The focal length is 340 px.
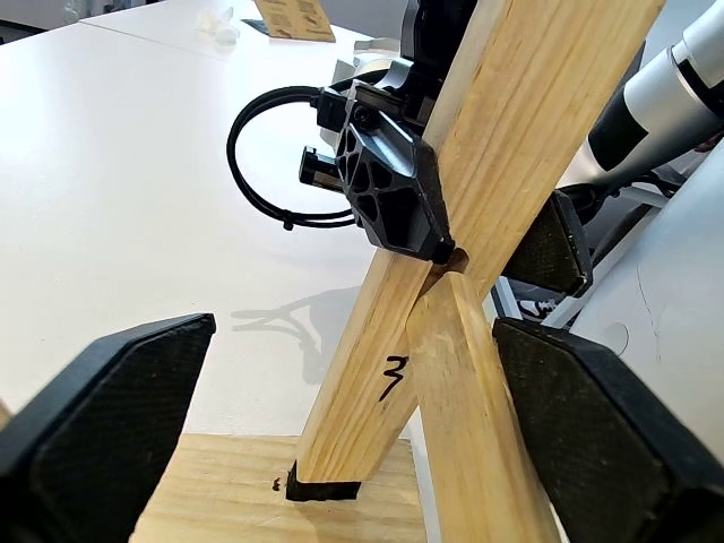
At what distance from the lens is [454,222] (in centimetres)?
11.0

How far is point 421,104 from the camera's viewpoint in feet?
0.438

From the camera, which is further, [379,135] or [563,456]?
[379,135]

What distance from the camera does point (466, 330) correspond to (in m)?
0.097

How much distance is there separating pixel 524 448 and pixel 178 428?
3.16 inches

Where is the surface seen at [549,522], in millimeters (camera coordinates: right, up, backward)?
(40, -49, -74)

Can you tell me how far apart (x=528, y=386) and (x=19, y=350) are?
275 mm

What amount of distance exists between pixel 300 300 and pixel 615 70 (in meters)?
0.237

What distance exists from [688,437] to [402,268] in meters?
0.081

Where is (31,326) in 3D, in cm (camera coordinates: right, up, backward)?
(-21.0, -1.9, -21.6)

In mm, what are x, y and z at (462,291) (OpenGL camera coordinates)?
(32, 2, -108)

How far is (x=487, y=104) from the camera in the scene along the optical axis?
96 mm

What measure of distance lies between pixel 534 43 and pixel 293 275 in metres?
0.244

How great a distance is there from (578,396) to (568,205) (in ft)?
0.272

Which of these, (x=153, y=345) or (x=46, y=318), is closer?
(x=153, y=345)

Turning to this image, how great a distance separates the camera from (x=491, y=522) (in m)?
0.078

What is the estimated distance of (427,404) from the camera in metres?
0.109

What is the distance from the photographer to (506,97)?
0.313ft

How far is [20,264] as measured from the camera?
0.245m

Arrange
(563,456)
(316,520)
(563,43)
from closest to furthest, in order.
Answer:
(563,456) → (563,43) → (316,520)

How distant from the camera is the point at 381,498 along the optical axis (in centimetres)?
19.6

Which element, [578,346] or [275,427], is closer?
[578,346]

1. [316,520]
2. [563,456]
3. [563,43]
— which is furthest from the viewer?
[316,520]
